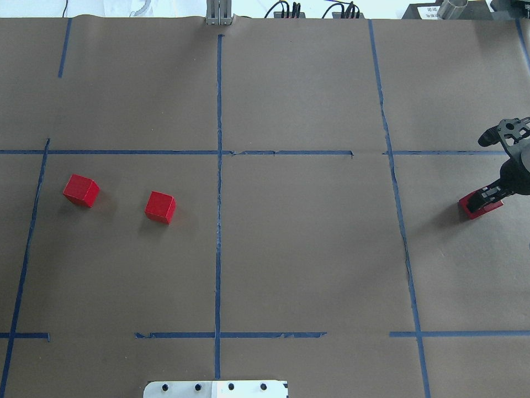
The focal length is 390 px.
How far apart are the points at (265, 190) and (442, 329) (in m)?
0.449
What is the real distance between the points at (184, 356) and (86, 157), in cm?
48.9
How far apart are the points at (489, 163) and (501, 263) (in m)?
0.234
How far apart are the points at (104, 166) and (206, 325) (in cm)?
42.3
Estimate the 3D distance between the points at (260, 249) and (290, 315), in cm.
14.6
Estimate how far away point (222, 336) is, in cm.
75.8
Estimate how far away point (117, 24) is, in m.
1.030
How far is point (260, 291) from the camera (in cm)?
78.8
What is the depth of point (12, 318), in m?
0.762
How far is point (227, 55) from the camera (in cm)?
99.2
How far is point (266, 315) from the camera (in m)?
0.767
